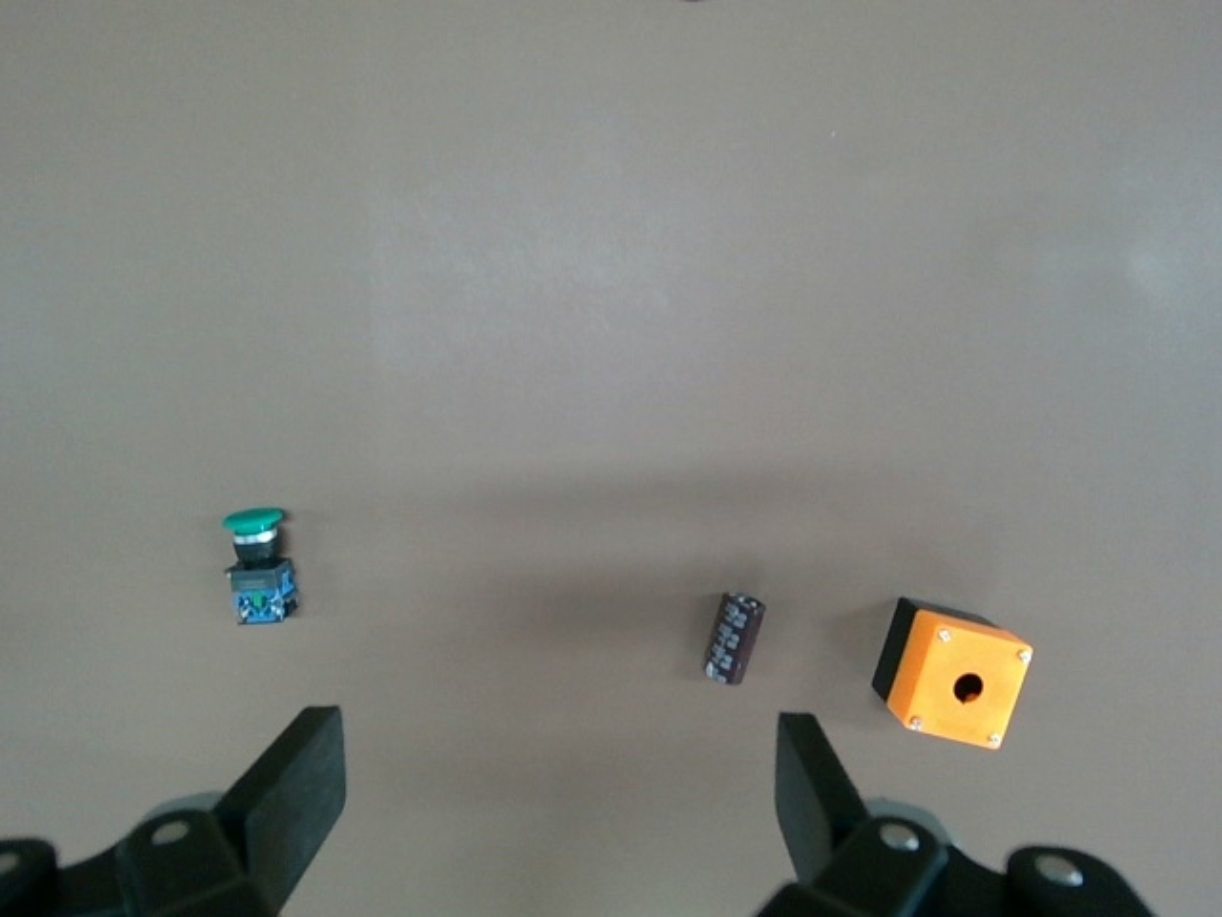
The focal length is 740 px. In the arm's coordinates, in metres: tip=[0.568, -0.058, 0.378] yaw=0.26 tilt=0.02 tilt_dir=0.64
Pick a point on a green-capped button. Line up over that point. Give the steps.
Green-capped button: pixel (256, 520)
Going straight down, the gripper lands at: (584, 487)
Error right in the picture ≈ -0.227 m
Error up in the picture ≈ -0.015 m
Picture right, in the arm's axes = (cos(yaw), sin(yaw)) = (cos(0.26), sin(0.26)) = (0.966, 0.257)
Picture up, in the arm's axes = (-sin(yaw), cos(yaw)) = (-0.257, 0.966)
Move = error right · picture right + error up · picture up = -0.227 · (0.966, 0.257) + (-0.015) · (-0.257, 0.966) = (-0.215, -0.073) m
New position = tip + move = (0.568, -0.058) + (-0.215, -0.073) = (0.353, -0.131) m
Distance to move = √((-0.215)² + (-0.073)²) = 0.227 m
Lined up already (within 0.02 m)? 0.227 ≥ 0.02, so no
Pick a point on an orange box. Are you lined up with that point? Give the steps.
Orange box: pixel (951, 669)
Going straight down, the gripper lands at: (584, 487)
Error right in the picture ≈ 0.250 m
Error up in the picture ≈ -0.120 m
Picture right, in the arm's axes = (cos(yaw), sin(yaw)) = (cos(0.26), sin(0.26)) = (0.966, 0.257)
Picture up, in the arm's axes = (-sin(yaw), cos(yaw)) = (-0.257, 0.966)
Move = error right · picture right + error up · picture up = 0.250 · (0.966, 0.257) + (-0.120) · (-0.257, 0.966) = (0.272, -0.052) m
New position = tip + move = (0.568, -0.058) + (0.272, -0.052) = (0.840, -0.110) m
Distance to move = √(0.272² + (-0.052)²) = 0.277 m
Lined up (within 0.02 m)? 0.277 ≥ 0.02, so no
